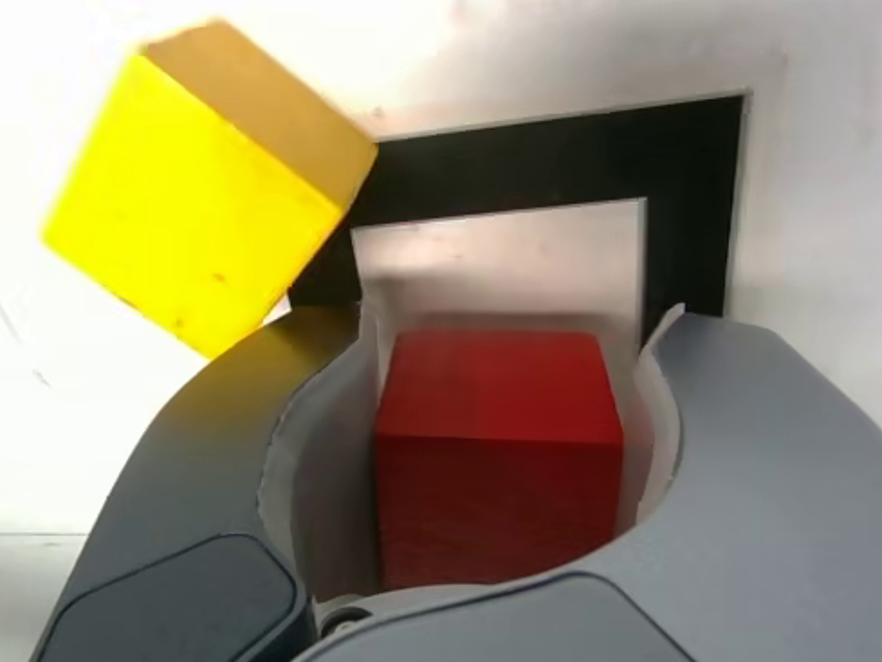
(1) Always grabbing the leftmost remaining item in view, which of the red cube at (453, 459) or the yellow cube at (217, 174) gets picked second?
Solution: the red cube
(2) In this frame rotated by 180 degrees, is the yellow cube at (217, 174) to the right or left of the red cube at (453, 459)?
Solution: right
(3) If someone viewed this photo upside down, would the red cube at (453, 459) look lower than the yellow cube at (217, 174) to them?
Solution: no
